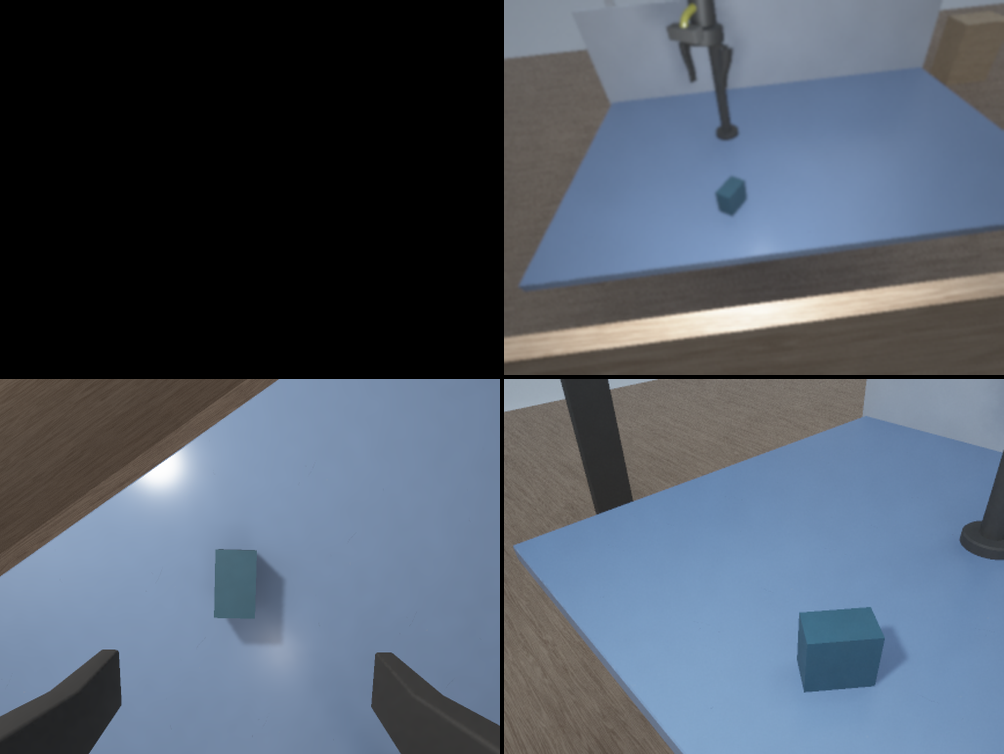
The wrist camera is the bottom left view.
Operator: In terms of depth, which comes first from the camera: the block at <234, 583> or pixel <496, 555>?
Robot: The block at <234, 583>.
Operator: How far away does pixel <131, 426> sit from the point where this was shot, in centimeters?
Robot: Roughly 102.6 cm.
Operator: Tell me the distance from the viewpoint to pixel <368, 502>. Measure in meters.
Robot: The camera is 0.477 m from pixel <368, 502>.
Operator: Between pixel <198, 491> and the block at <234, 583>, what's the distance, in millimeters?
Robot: Just about 149 mm.
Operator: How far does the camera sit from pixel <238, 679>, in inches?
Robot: It's roughly 19.1 in from the lens.
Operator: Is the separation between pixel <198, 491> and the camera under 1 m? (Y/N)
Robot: Y.
